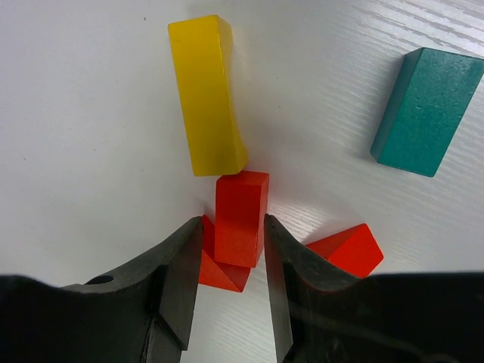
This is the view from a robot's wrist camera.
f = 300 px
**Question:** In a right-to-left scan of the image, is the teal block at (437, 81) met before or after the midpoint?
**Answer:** before

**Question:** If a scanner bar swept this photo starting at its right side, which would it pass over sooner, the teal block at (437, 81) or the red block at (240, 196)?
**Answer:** the teal block

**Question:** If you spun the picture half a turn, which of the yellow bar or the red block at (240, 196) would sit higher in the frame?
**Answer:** the red block

